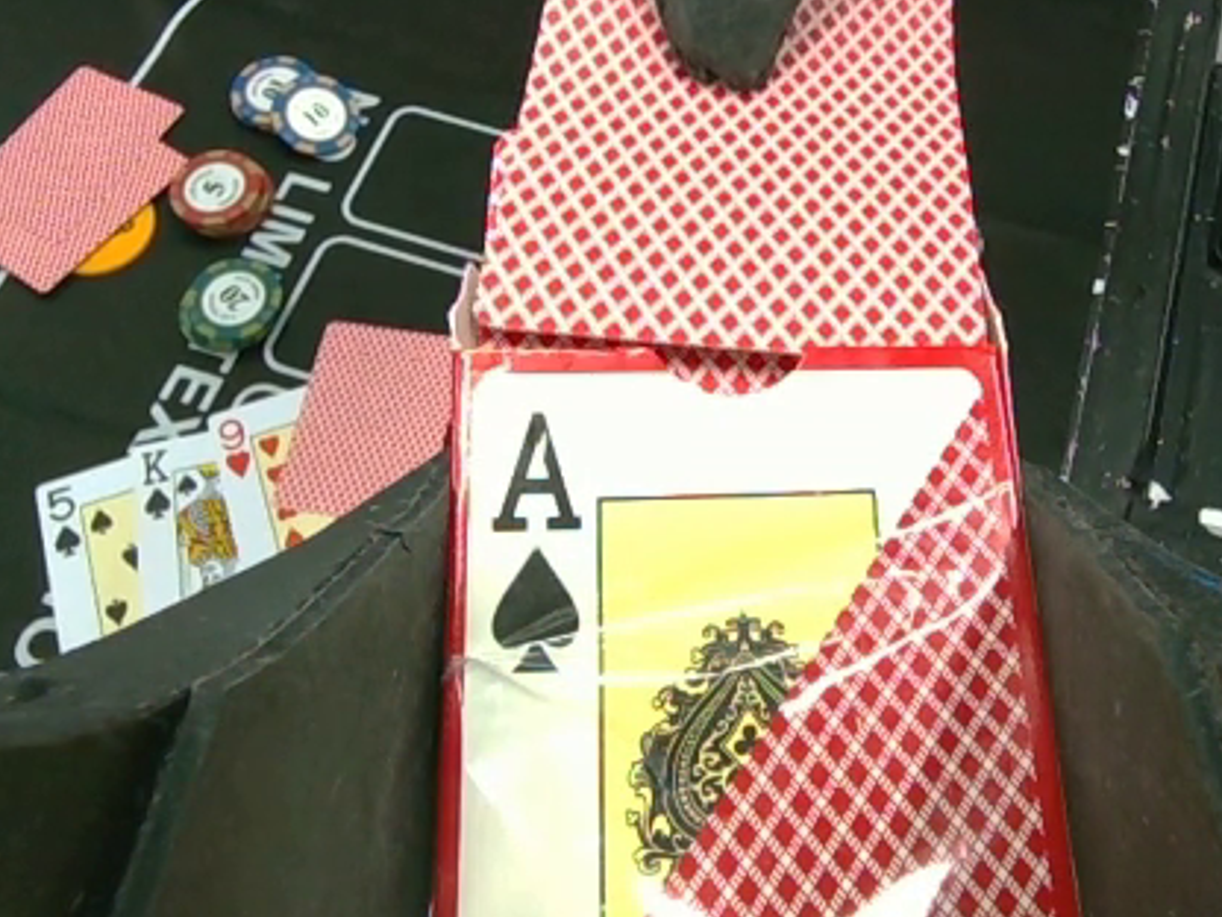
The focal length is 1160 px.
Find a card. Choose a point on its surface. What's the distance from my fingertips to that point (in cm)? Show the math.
Where the fingertips would meet: at (748, 484), depth ≈ 14.9 cm
Card: at (89, 509), depth ≈ 46.4 cm
Ahead = object depth − fingertip depth = 46.4 − 14.9 = 31.5 cm
Right of the fingertips ≈ -27.2 cm
Down from the fingertips ≈ 4.9 cm
Total distance = √(ahead² + right² + down²) = √(31.5² + (-27.2)² + 4.9²) = 41.9 cm
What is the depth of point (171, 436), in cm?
48.1
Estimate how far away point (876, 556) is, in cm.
12.6
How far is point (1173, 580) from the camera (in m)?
0.105
